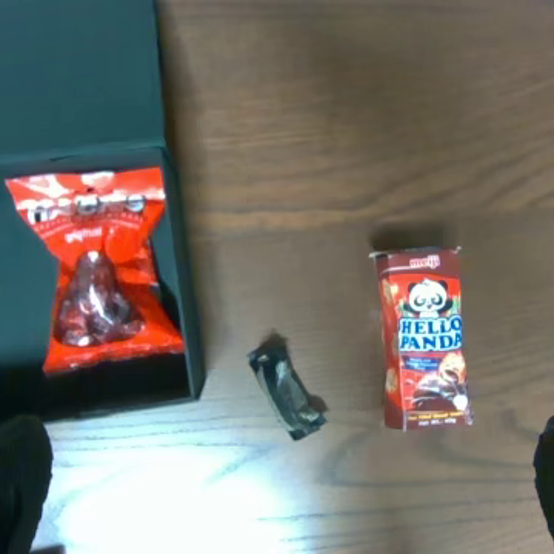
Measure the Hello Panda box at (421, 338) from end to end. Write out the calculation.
Actual span ~ 13.9 cm
Opposite edges: (414, 250), (429, 426)
Span in the image = sqrt((429 - 414)**2 + (426 - 250)**2) = 177 px
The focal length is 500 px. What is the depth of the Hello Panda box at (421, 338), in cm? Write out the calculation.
Depth = focal length * actual span / span in the image = 500 * 13.9 / 177 = 39.3 cm
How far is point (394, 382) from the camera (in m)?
0.399
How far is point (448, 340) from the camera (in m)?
0.391
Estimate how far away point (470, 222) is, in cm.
45.1
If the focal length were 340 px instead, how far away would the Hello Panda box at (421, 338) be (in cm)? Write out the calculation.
Depth = focal length * actual span / span in the image = 340 * 13.9 / 177 = 26.7 cm
